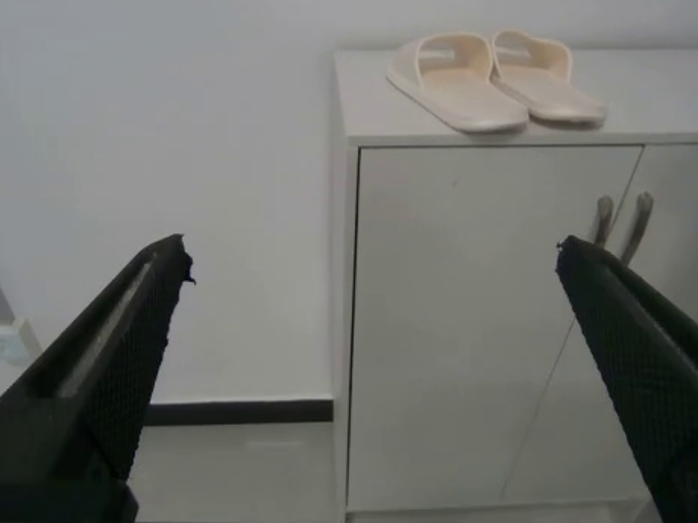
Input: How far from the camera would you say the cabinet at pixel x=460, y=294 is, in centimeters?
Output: ~49.2 centimeters
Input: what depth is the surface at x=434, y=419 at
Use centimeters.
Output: ~62.2 centimeters
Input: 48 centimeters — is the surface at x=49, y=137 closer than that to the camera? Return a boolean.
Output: False
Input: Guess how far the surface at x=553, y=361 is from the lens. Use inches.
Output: ~22.6 inches
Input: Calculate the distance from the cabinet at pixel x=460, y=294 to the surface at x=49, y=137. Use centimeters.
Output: ~55.7 centimeters
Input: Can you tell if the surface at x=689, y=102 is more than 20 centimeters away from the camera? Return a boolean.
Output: True
